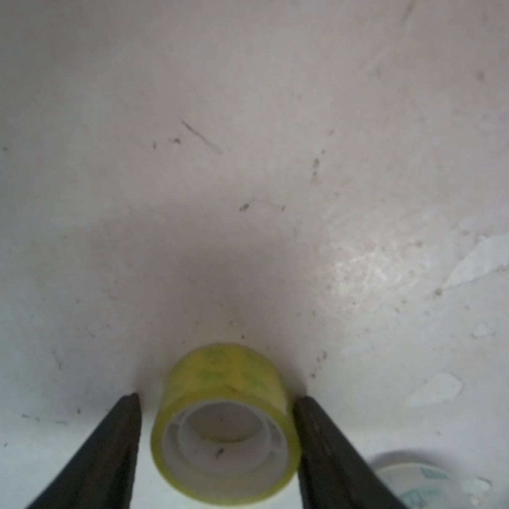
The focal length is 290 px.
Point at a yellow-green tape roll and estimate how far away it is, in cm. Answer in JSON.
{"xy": [225, 446], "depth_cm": 9.8}
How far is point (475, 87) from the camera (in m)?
0.066
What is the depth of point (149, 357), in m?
0.093
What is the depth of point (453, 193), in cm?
7.3
